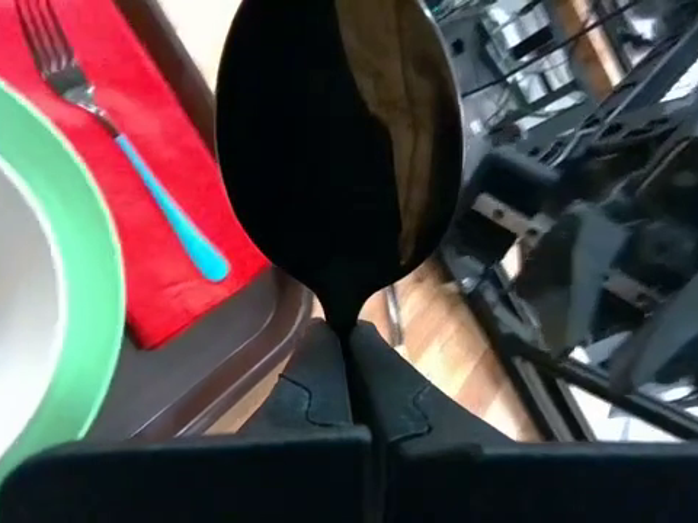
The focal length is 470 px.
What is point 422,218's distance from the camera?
0.105 metres

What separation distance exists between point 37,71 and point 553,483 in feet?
1.109

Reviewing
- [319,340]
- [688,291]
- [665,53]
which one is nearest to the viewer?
[319,340]

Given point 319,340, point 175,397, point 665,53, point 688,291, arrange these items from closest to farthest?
point 319,340
point 688,291
point 175,397
point 665,53

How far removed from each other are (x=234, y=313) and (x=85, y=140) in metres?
0.147

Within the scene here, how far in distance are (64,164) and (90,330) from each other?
89 mm

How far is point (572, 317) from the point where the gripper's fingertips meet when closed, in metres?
0.135

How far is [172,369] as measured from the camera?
285mm

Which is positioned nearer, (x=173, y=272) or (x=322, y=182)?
(x=322, y=182)

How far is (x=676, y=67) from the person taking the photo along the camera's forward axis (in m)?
0.436

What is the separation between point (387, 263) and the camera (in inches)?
4.17

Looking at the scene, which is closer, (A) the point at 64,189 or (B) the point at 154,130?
(A) the point at 64,189

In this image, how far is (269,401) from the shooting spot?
0.068 m

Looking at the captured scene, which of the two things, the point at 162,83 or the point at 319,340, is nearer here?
the point at 319,340

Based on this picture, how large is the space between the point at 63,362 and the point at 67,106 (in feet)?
0.521

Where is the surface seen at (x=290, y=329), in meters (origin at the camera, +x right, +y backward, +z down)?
(-0.043, -0.335, 0.048)

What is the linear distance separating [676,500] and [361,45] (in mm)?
85

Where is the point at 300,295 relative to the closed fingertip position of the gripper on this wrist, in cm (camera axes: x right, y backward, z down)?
(-3.8, -24.1, 0.6)

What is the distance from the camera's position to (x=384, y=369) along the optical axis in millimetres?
81

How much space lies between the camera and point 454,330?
49.7cm

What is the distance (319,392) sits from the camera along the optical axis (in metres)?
0.071

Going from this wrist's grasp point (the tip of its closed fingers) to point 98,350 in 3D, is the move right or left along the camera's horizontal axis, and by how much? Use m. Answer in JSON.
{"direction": "left", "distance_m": 0.129}

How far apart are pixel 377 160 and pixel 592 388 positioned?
0.473m

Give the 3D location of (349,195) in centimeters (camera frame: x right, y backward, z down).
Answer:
(0.0, -10.4, -1.4)

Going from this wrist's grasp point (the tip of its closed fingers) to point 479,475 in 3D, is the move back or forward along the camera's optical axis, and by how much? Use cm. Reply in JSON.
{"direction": "back", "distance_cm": 6.5}

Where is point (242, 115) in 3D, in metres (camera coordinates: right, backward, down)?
(-0.022, -0.097, -0.030)

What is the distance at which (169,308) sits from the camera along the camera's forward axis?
28.0 cm
